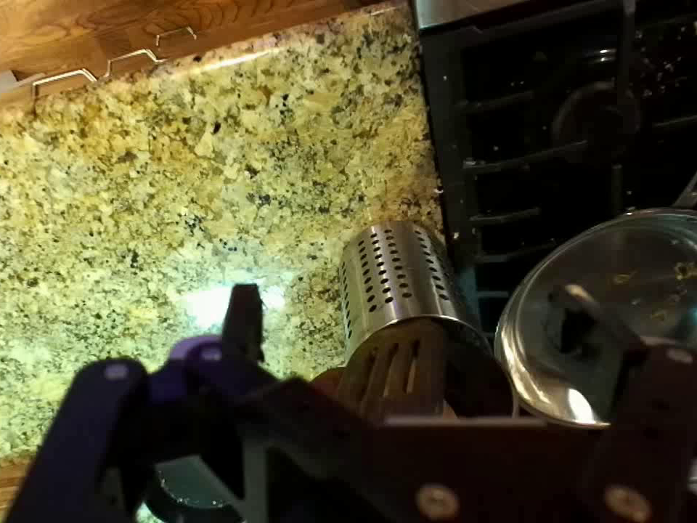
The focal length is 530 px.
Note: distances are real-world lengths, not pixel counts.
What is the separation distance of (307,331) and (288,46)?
326mm

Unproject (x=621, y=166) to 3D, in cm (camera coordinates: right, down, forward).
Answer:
(27.2, -9.5, 55.6)

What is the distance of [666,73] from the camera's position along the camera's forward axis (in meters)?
0.532

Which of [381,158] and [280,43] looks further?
[381,158]

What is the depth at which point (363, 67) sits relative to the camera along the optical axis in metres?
0.504

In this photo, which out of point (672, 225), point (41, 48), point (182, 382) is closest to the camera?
point (182, 382)

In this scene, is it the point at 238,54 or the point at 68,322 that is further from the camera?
the point at 68,322

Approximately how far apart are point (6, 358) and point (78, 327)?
0.114 meters

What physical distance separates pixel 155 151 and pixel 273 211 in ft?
0.444

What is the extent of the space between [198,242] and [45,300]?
0.675ft

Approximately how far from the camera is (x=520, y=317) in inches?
23.44

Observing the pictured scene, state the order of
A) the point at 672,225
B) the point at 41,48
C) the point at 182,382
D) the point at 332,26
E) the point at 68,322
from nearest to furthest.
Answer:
the point at 182,382, the point at 332,26, the point at 672,225, the point at 68,322, the point at 41,48

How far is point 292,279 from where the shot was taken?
0.610m

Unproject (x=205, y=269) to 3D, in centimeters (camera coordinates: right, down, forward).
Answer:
(-16.3, 0.9, 59.7)

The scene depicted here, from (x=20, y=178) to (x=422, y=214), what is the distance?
1.400 feet

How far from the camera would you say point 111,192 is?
547 mm

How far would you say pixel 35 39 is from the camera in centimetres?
129.5

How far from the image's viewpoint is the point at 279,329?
25.36 inches

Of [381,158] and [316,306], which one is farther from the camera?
[316,306]

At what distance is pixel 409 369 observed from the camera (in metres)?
0.358

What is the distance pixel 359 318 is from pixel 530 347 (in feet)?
0.865

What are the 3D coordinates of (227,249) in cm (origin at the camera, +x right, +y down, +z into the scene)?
(-13.6, -1.4, 58.8)

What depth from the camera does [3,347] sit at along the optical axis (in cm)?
63.6
